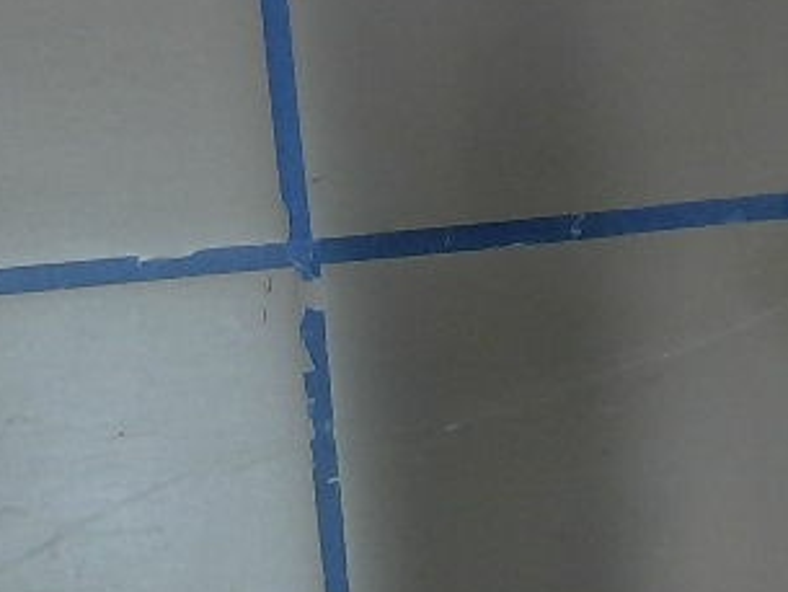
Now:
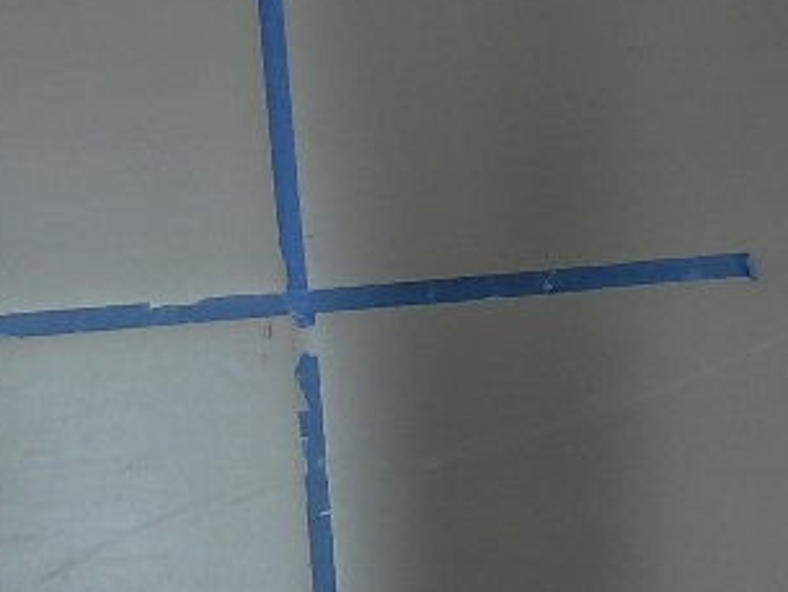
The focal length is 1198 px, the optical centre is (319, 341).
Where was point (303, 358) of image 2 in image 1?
[308, 313]
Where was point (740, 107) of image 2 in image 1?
out of view
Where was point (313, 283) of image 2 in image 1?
[318, 232]
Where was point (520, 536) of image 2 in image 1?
[544, 502]
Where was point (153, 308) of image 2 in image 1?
[142, 261]
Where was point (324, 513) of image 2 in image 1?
[332, 480]
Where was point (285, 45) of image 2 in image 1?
out of view
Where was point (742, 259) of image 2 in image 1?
out of view
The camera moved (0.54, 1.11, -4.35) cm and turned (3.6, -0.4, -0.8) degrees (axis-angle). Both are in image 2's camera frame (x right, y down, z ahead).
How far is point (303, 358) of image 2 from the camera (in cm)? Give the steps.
In image 1: (308, 313)
Lens distortion: small
With the camera's turn undone = (308, 313) rotated by (-3.6, 0.4, 0.8) degrees = (316, 388)
Shift in y = 388 - 358 = 30 px
Pixels from centre = 388 - 341 = 47 px
Depth = (focal length * move down - pixels from centre * move ahead) / shift = (1198 * 1.11 - 47 * (-4.35)) / 30 = (1329.78 - (-204.45)) / 30 = 1534.23 / 30 = 51.1 cm
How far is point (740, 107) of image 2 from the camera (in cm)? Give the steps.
In image 1: out of view, so can't triangulate
Estimated depth ~ 48.9 cm
